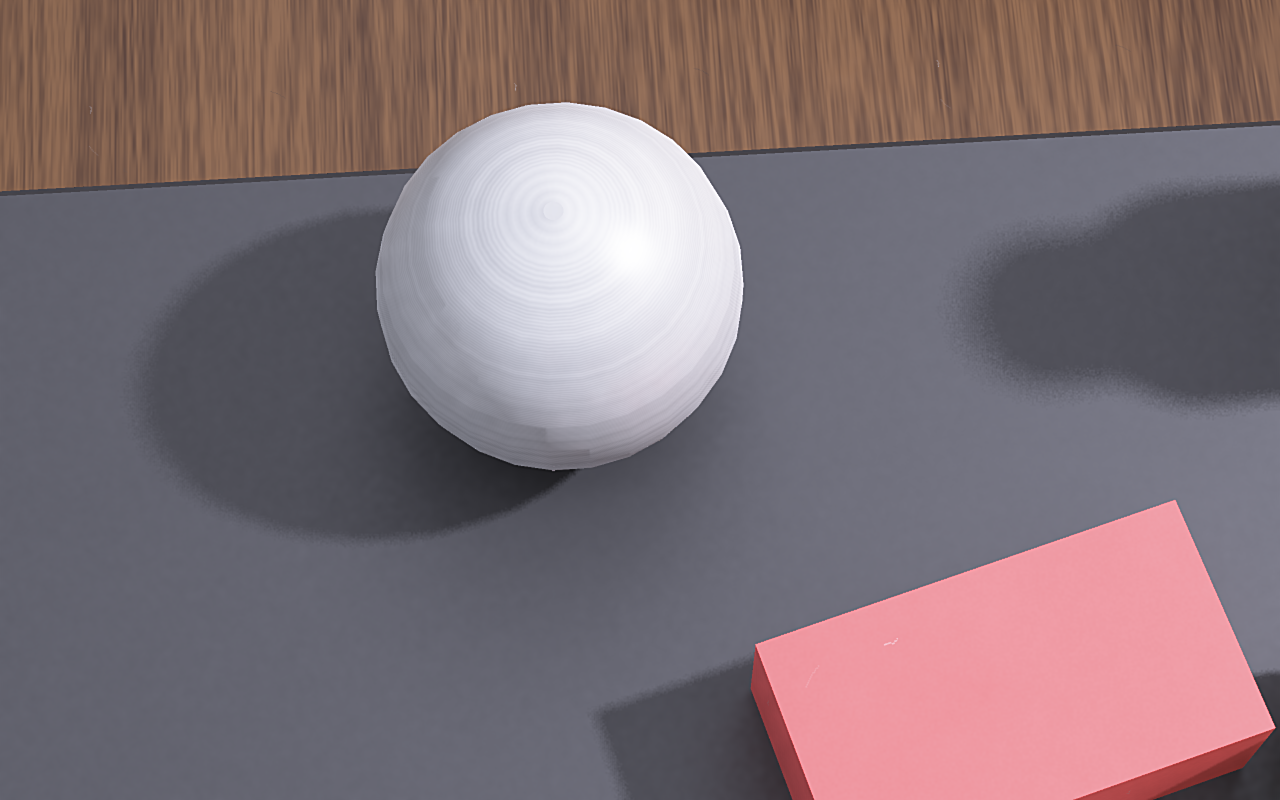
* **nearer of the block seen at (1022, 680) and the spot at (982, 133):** The block seen at (1022, 680)
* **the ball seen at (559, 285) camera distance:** 49.2 centimeters
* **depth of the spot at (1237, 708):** 50.0 centimeters
